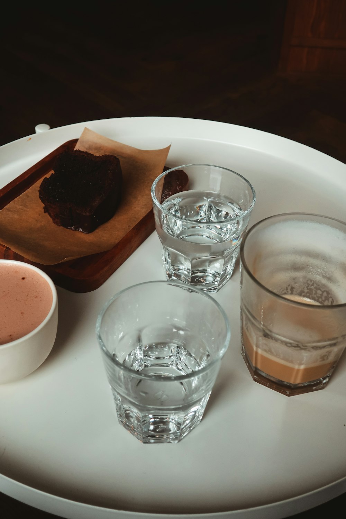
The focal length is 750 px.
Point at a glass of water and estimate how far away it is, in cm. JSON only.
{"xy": [161, 357], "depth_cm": 44.9}
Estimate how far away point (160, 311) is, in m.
0.441
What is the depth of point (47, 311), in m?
0.440
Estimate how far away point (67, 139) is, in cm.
64.1
